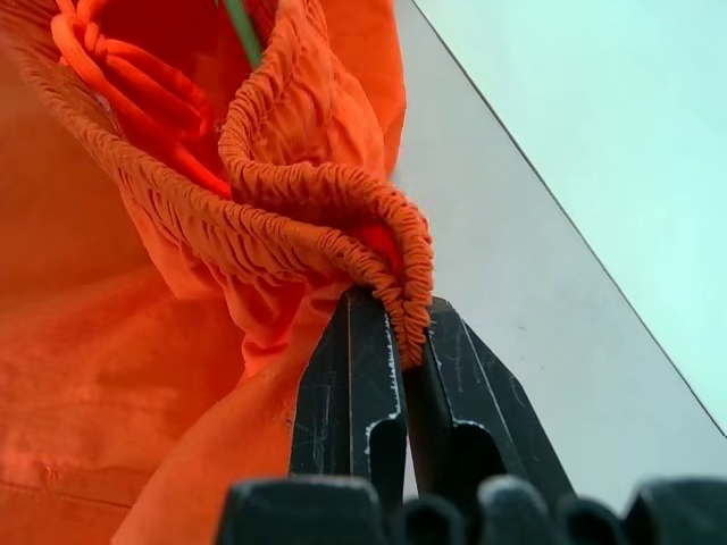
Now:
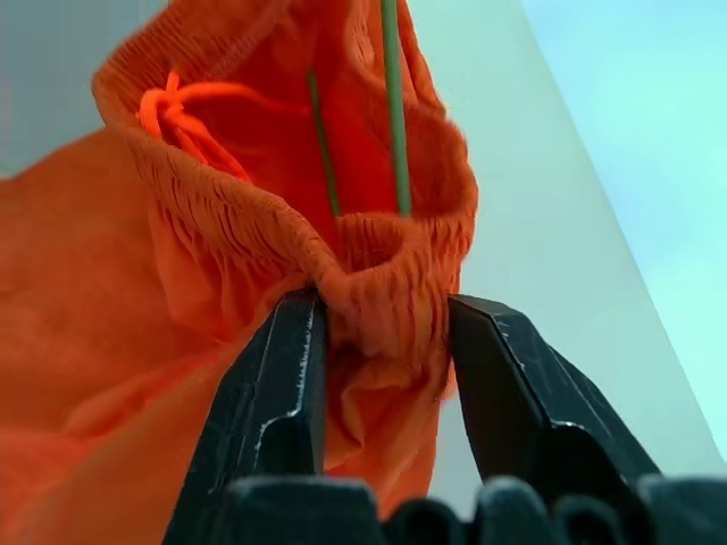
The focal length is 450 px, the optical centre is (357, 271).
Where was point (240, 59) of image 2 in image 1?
out of view
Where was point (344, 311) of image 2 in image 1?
moved
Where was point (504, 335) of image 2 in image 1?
on the gripper
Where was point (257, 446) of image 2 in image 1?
on the gripper
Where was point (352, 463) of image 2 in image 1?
out of view
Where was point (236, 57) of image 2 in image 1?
out of view
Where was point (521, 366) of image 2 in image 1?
on the gripper
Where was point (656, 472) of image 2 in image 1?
on the gripper
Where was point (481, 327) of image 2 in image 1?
on the gripper
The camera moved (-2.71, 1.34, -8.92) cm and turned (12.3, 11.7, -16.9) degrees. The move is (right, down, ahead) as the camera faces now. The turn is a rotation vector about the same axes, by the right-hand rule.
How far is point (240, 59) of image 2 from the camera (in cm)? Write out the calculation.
Same point in image 1: out of view, so can't triangulate
Estimated depth: about 13.7 cm
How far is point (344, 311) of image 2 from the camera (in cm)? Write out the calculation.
Same point in image 1: it moved, so can't triangulate
Estimated depth: about 8.2 cm
